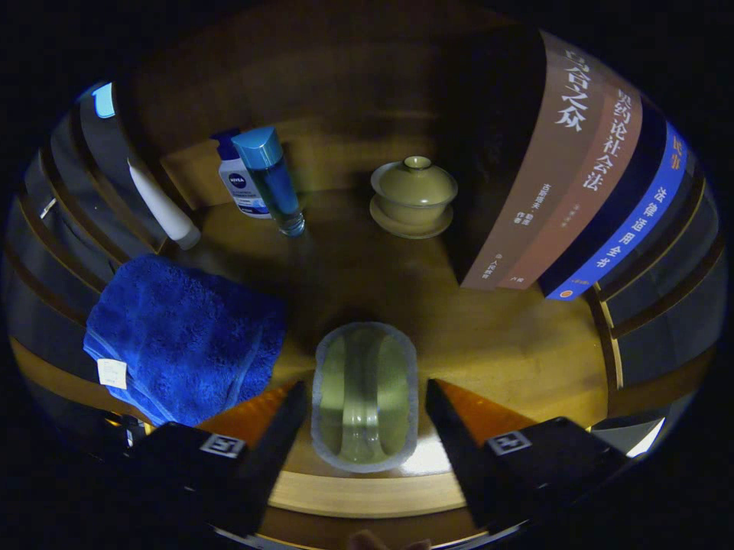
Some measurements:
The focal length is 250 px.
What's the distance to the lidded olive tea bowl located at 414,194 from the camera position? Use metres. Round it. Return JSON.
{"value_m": 0.20}
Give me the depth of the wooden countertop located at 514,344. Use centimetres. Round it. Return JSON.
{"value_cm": 19}
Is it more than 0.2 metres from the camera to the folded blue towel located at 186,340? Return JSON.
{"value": false}
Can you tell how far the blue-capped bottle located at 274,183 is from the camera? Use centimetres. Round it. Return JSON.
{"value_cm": 20}
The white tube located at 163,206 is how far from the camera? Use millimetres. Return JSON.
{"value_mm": 202}
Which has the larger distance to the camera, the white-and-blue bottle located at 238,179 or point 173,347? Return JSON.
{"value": "white-and-blue bottle located at 238,179"}
